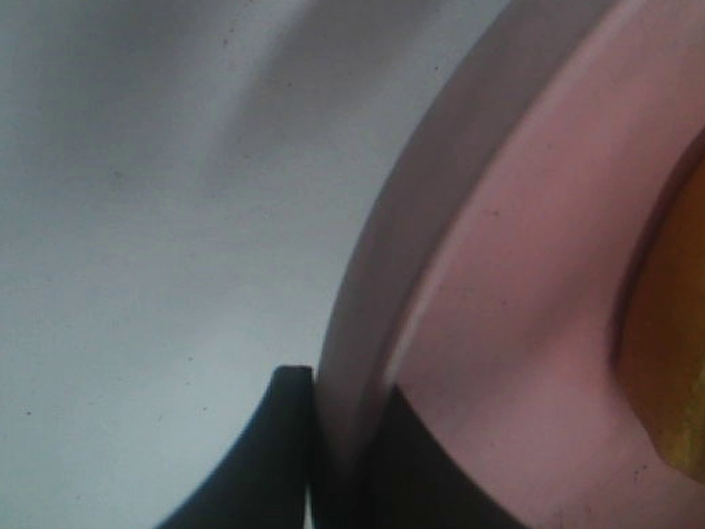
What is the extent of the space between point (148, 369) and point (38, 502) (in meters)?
0.05

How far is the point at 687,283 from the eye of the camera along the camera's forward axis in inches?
5.91

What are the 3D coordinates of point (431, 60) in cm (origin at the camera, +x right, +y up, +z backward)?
(2.4, 6.3, -21.1)

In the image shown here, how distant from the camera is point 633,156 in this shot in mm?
138

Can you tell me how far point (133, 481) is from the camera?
0.704 feet

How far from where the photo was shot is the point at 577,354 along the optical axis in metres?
0.16

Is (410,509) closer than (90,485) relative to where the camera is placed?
Yes

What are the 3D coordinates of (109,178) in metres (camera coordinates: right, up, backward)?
(-0.061, 0.022, -0.169)

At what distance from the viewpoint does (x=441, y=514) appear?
0.07 metres

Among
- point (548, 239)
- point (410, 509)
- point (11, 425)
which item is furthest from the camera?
point (11, 425)

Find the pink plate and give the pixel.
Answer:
(533, 278)

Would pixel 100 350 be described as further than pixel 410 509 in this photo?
Yes

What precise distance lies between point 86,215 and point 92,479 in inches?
3.34

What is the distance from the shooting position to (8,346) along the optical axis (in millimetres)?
173

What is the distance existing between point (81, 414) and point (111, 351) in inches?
0.81

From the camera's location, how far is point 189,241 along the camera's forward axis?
7.43 inches

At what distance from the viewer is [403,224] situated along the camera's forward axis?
0.09 m

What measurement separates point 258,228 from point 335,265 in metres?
0.03

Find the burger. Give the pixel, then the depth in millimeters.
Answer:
(694,305), 149 millimeters
